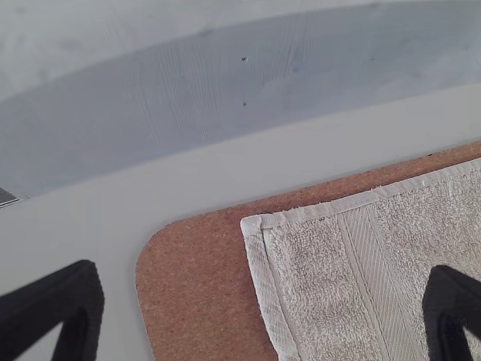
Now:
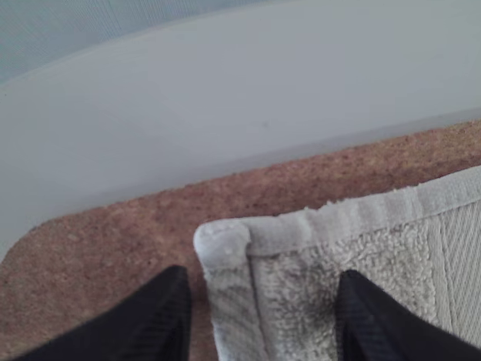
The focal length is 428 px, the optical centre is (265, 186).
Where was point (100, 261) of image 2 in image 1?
[200, 236]
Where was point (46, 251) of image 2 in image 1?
[174, 233]
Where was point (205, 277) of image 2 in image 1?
[244, 240]
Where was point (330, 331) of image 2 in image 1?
[296, 260]
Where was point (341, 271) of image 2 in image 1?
[299, 235]
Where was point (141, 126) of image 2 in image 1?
[217, 183]
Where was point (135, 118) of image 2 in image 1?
[214, 180]
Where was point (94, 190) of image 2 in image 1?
[197, 208]
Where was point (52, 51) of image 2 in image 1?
[172, 150]
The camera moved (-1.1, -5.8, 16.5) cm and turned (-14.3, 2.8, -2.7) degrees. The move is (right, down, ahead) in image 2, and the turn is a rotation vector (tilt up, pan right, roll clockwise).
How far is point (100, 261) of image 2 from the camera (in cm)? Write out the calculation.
Match in image 1: (200, 236)
Lens distortion: too large to triangulate
Depth ≈ 10.4 cm
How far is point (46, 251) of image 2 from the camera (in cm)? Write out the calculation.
Match in image 1: (174, 233)
Lens distortion: too large to triangulate
Depth ≈ 10.3 cm
